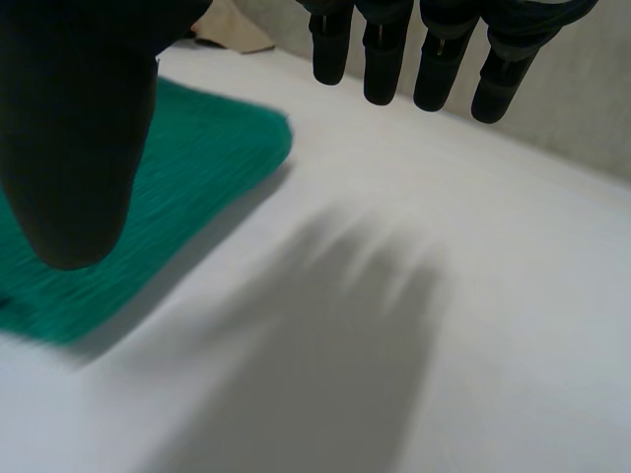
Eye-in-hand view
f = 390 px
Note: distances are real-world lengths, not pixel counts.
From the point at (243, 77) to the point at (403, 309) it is 41 cm.
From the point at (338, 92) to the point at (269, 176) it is 34 cm.
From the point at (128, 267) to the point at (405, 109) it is 52 cm.
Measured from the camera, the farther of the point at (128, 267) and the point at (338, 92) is the point at (338, 92).
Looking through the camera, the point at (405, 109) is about 60 cm away.
